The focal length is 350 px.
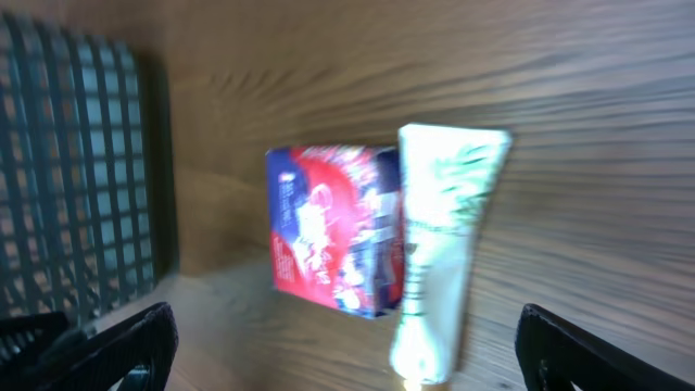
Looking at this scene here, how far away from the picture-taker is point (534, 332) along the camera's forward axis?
0.086 metres

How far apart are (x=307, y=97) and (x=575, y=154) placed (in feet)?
0.743

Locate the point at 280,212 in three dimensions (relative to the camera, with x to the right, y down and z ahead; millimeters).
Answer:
(-55, 16, 304)

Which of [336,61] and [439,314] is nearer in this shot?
[439,314]

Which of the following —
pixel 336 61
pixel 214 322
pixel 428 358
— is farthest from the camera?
pixel 214 322

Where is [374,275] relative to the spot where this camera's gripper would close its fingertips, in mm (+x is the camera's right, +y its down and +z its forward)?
(22, 24, 159)

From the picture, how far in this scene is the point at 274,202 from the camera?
1.014ft

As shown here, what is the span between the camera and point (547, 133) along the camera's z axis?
0.227 meters

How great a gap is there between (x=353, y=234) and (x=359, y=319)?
0.424 feet

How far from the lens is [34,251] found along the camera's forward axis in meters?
0.376

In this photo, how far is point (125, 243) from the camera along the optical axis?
1.489 ft

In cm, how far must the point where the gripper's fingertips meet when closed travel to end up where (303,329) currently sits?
32.6

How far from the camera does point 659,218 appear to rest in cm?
20.1

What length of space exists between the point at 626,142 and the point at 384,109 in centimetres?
16.3

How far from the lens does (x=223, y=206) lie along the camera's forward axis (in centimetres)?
44.8

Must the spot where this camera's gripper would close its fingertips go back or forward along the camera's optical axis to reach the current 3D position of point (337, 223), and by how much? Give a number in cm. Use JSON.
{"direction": "forward", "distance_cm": 16.7}

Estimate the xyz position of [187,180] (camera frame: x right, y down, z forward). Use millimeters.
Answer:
(-218, -18, 487)

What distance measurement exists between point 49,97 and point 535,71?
46.0 cm

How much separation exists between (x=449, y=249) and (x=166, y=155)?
42.3cm

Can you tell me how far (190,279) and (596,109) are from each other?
0.527 metres

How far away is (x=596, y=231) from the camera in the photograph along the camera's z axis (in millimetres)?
220

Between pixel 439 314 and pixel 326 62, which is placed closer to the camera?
pixel 439 314

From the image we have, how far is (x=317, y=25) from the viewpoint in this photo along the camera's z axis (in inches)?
12.59

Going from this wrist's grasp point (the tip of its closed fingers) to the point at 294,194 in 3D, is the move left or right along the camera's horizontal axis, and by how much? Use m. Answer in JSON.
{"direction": "left", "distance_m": 0.040}

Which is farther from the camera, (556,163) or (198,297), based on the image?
(198,297)

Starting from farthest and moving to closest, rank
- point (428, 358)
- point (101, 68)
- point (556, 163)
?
1. point (101, 68)
2. point (428, 358)
3. point (556, 163)

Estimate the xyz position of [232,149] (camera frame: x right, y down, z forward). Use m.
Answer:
(-0.132, -0.053, 0.418)
